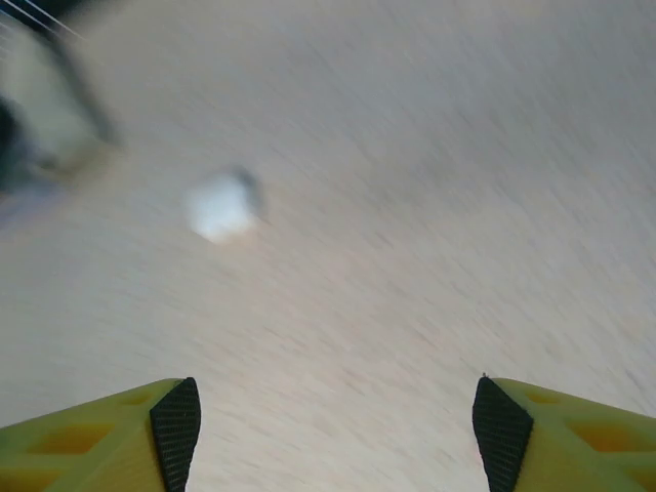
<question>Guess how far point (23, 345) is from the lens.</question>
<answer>17.7 inches</answer>
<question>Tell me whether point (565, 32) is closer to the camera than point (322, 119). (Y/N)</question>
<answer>Y</answer>
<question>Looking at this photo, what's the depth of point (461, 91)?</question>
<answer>11.3 inches</answer>
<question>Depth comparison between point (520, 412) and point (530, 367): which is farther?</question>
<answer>Point (530, 367)</answer>
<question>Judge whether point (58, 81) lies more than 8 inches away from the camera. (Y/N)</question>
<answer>Y</answer>
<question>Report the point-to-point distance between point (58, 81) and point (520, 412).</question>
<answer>22.4 inches</answer>
